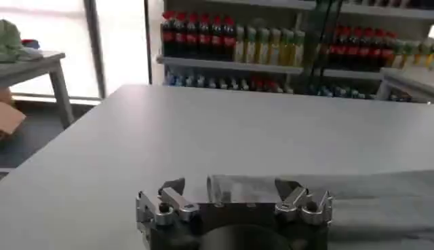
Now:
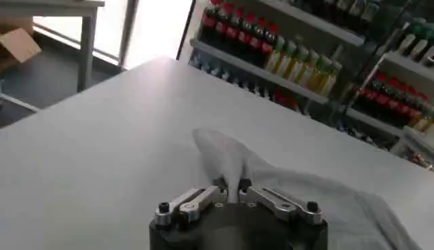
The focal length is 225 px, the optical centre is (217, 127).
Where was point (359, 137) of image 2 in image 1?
[345, 95]
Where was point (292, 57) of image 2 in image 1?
[256, 41]
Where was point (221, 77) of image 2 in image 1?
[197, 82]
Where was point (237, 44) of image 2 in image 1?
[201, 47]
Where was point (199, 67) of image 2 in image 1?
[174, 80]
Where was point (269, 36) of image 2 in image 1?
[228, 29]
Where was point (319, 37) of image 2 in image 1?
[276, 14]
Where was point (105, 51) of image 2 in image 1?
[82, 96]
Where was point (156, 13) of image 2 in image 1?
[120, 44]
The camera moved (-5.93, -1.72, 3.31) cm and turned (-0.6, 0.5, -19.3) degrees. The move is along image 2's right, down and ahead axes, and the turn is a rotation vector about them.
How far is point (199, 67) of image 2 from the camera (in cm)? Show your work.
In image 1: (174, 80)
Lens distortion: small
Corrected for the turn = (174, 80) rotated by (0.6, -0.5, 19.3) degrees = (190, 66)
Disparity in x = 190 - 199 = -9 px, too small to triangulate
Estimated depth ≈ 149.1 cm
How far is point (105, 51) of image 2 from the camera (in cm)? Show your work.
In image 1: (82, 96)
Lens distortion: small
Corrected for the turn = (82, 96) rotated by (0.6, -0.5, 19.3) degrees = (97, 50)
Disparity in x = 97 - 105 = -8 px, too small to triangulate
Estimated depth ≈ 207.9 cm
